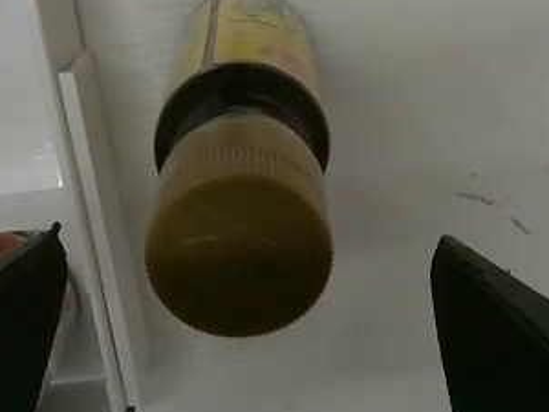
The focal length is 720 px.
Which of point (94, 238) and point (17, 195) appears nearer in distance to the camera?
point (94, 238)

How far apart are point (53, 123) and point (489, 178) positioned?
15.5 cm

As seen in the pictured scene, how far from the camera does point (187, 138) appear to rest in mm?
120

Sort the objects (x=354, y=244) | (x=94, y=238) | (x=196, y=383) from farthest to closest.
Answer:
(x=196, y=383)
(x=354, y=244)
(x=94, y=238)

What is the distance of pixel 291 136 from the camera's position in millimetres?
117

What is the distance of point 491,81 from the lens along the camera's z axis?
9.86 inches

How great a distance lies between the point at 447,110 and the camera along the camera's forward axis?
254 millimetres

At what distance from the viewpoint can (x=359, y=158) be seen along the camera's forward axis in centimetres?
26.0

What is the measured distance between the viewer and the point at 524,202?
0.270 metres

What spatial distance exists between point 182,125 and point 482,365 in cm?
6.9

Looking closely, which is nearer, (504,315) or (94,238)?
(504,315)

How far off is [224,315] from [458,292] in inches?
1.76

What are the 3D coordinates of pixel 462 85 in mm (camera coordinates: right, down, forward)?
(66, -43, 250)

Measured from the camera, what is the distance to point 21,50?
9.18 inches

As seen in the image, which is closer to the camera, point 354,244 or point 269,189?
point 269,189

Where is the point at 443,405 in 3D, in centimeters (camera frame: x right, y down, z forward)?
(7.1, 8.4, 30.5)

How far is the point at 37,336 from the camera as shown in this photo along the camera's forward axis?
0.435ft

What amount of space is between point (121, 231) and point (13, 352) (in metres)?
0.132

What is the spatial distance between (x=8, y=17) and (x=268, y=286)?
0.166m

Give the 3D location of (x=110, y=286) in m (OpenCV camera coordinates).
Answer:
(-0.052, 0.025, 0.230)

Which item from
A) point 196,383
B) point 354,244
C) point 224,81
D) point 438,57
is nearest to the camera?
point 224,81

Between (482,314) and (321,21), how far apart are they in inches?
5.91

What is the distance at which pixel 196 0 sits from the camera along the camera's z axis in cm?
23.5
